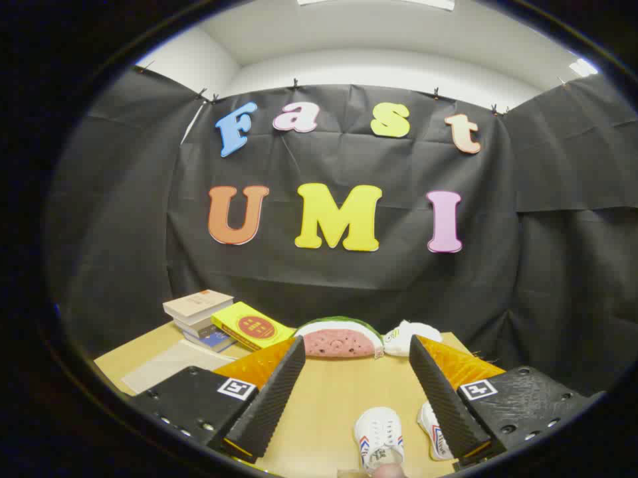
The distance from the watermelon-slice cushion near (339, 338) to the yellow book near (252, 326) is 30.1 centimetres.
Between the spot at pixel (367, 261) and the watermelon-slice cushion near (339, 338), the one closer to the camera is the watermelon-slice cushion near (339, 338).
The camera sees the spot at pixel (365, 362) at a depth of 55.1 centimetres.
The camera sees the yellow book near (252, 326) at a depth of 65.5 centimetres.
